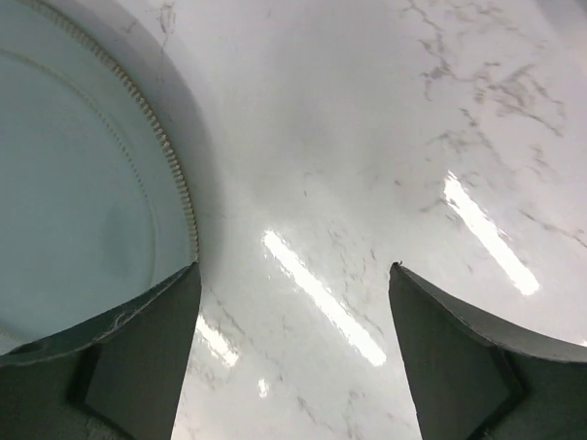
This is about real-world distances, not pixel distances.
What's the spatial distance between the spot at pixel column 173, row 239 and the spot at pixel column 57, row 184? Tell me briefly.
approx 7.3 centimetres

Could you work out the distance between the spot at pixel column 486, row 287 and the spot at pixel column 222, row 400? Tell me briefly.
Estimated: 16.7 centimetres.

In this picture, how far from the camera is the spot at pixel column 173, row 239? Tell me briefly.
Looks like 19.9 centimetres.

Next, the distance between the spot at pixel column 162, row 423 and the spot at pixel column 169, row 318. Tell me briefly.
Straight line: 2.9 centimetres.

